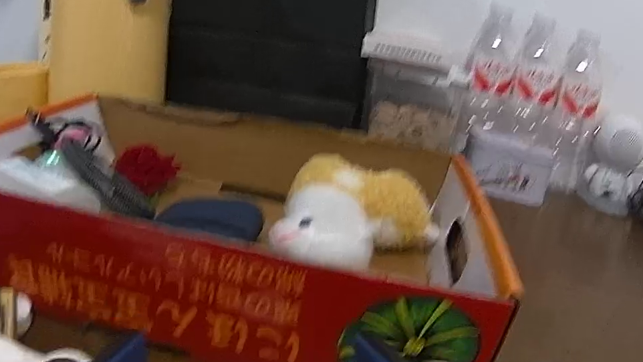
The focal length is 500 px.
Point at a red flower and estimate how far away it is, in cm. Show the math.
Position in the image: (140, 163)
Endpoints: (126, 148), (169, 183)
Span in pixels = sqrt((169 - 126)^2 + (183 - 148)^2) = 55 px
Real span: about 4.6 cm
Distance = focal length * real span / span in pixels = 500 * 4.6 / 55 = 41.8 cm
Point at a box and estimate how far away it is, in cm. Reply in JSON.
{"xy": [248, 311], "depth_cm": 20.6}
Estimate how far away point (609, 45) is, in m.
0.518
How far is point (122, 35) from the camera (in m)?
0.486
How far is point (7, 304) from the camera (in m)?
0.214
